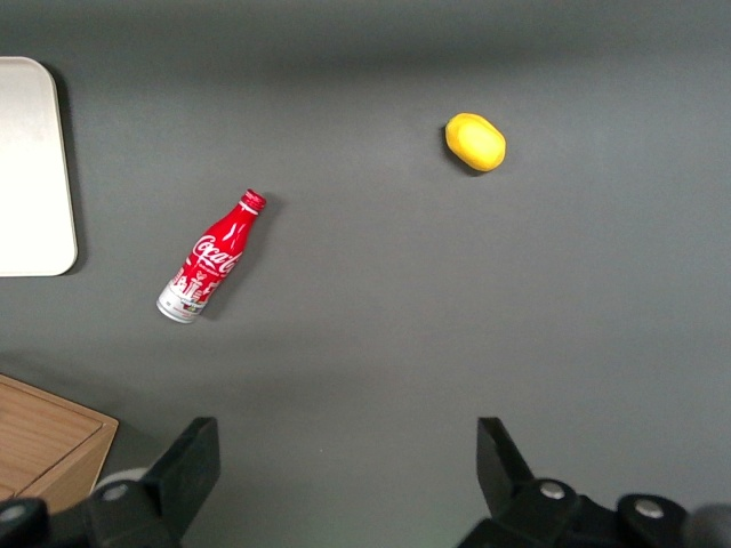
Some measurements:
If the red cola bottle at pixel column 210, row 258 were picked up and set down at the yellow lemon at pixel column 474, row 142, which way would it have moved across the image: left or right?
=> right
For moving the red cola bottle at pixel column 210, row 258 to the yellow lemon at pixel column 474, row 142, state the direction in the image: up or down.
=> up
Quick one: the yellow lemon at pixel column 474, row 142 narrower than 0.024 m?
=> No
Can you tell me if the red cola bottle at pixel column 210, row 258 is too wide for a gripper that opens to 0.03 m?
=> Yes
